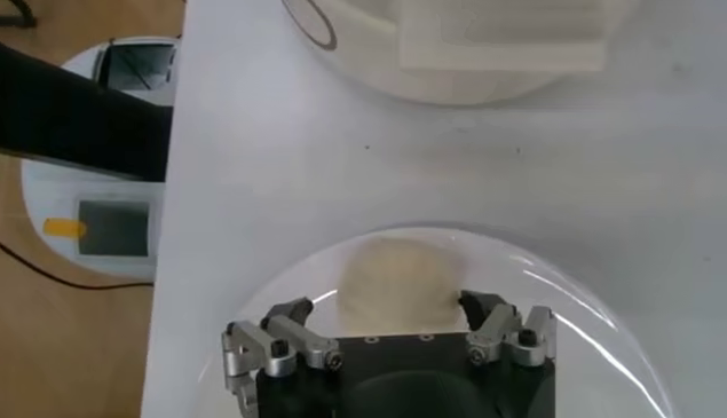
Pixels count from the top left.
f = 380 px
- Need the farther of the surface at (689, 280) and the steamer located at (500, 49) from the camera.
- The surface at (689, 280).
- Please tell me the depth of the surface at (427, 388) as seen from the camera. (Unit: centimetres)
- About 13 centimeters.
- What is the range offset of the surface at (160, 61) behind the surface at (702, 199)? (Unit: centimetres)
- About 64 centimeters.
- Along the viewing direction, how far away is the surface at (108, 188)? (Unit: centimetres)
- About 82 centimeters.
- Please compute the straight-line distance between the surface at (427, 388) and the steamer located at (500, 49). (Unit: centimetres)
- About 13 centimeters.
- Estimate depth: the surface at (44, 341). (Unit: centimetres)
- About 103 centimeters.
